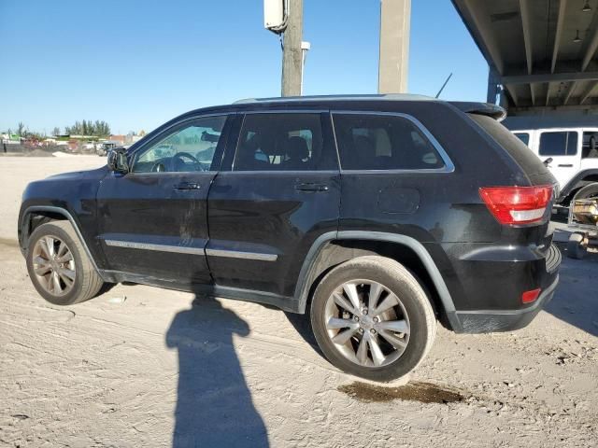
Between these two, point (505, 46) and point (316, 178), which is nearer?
point (316, 178)

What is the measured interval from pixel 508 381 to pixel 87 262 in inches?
140

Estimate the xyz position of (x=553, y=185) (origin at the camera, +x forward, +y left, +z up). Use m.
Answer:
(2.79, -1.64, 0.25)

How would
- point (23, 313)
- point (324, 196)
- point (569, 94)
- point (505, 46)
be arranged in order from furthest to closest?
point (569, 94), point (505, 46), point (23, 313), point (324, 196)

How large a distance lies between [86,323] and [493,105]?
11.8 feet

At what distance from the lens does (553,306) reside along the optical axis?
4.20 metres

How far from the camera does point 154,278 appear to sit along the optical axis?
3.63 meters

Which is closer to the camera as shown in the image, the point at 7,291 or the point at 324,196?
the point at 324,196

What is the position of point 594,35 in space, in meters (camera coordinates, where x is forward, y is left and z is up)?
(17.41, -11.86, 7.59)

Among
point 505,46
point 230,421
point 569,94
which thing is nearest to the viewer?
point 230,421

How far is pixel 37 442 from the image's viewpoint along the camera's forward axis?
2.22 meters

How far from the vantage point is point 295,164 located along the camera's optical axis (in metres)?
3.06

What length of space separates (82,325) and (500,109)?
3.65m

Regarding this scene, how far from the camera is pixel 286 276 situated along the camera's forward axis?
3.01 meters

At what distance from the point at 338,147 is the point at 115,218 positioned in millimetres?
2009

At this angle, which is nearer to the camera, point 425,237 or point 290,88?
point 425,237

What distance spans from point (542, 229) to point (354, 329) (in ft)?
4.31

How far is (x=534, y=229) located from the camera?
8.34 ft

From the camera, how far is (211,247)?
3.24 meters

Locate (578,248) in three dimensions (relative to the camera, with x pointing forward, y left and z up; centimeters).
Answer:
(595, -384, -34)

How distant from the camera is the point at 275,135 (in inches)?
127

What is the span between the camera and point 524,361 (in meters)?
3.14

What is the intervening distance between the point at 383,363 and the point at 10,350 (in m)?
2.69
